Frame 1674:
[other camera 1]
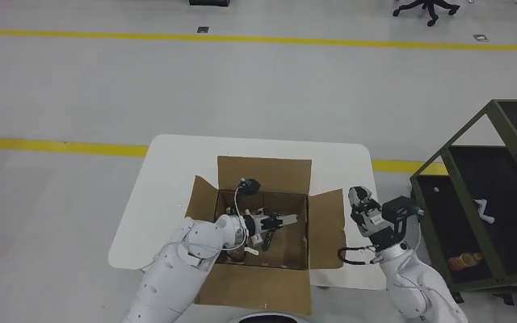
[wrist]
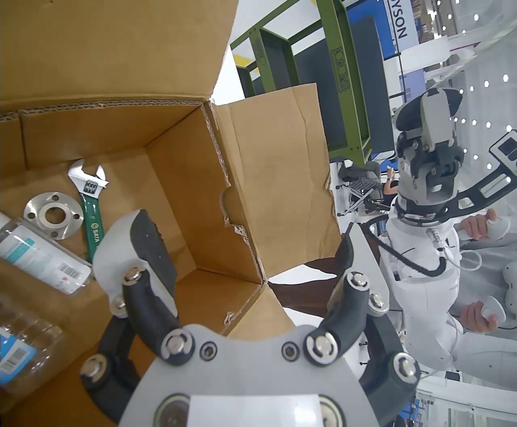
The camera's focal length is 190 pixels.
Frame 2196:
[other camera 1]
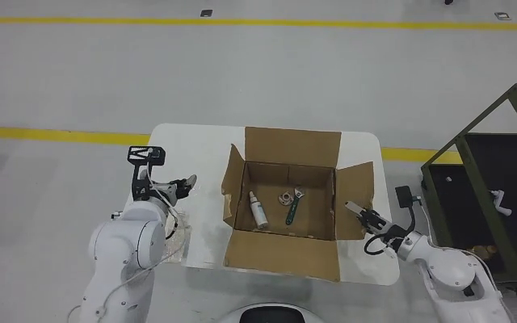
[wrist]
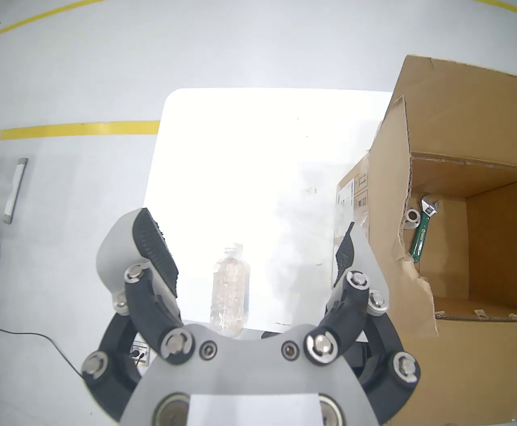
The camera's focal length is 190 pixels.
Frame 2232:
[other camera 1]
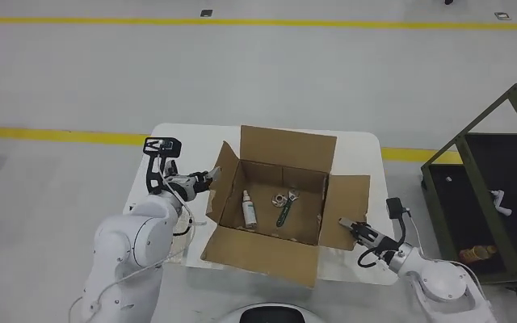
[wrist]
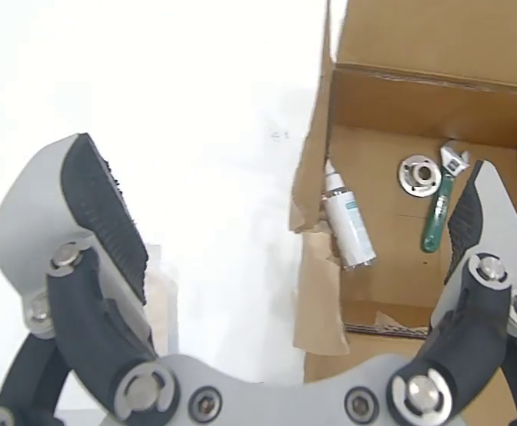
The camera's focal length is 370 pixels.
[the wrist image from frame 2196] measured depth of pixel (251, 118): 48.7 centimeters
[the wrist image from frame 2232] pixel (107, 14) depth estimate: 40.9 centimeters
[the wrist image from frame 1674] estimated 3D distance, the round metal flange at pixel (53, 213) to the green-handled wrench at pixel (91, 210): 3.7 centimeters
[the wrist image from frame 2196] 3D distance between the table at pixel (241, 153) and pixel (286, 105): 16.6 centimeters
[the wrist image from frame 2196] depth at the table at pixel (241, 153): 48.2 centimeters
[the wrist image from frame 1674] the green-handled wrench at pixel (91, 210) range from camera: 23.2 centimeters
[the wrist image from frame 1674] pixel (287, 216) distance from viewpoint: 25.0 centimeters
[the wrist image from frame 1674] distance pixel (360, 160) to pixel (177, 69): 85.2 centimeters
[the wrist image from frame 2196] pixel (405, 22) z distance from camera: 106.1 centimeters
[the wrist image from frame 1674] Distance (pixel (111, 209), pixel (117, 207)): 0.8 centimeters
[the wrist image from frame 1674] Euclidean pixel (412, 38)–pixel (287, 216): 694.5 centimeters
